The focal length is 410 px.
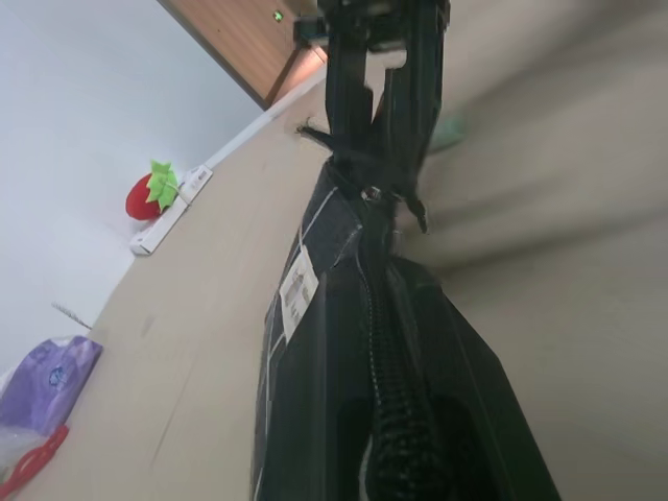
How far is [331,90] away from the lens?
0.16m

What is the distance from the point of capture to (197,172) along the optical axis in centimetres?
74.0

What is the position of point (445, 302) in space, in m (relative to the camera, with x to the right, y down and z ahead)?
(0.020, 0.009, 0.073)

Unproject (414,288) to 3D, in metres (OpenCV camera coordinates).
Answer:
(0.015, 0.007, 0.074)

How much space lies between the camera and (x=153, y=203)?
68.6cm

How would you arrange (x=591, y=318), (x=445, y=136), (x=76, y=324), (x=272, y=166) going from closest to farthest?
(x=591, y=318)
(x=445, y=136)
(x=272, y=166)
(x=76, y=324)

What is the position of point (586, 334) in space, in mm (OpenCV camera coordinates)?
(83, 27, 134)

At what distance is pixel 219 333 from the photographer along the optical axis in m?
0.32

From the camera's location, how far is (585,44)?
0.764 ft

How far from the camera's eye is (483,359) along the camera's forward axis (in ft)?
0.22

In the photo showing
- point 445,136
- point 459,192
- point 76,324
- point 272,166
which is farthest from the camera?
point 76,324

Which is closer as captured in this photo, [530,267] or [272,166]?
[530,267]

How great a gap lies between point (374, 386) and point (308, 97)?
2.045 ft

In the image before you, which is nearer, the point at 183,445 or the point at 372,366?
the point at 372,366

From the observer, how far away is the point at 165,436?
281 millimetres

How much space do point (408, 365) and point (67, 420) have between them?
51.9 cm

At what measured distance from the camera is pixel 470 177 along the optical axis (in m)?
0.23

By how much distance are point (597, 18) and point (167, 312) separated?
44.2 centimetres

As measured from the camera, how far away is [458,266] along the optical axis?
191 millimetres

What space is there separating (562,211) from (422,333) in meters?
0.14

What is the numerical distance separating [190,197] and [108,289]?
0.21m

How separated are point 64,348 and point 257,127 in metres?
0.47

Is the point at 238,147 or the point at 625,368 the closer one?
the point at 625,368
